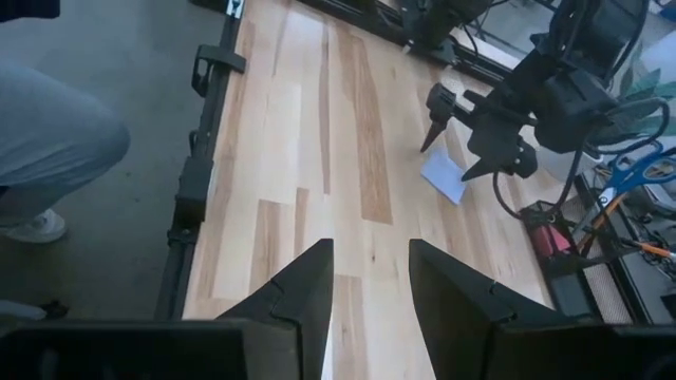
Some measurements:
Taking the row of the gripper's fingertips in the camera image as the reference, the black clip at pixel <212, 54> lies above it.
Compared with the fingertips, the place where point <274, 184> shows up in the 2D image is higher.
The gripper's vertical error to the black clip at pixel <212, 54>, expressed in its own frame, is 6.7 cm up.
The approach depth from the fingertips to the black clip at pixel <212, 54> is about 37.9 cm.
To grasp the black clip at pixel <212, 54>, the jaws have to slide left.
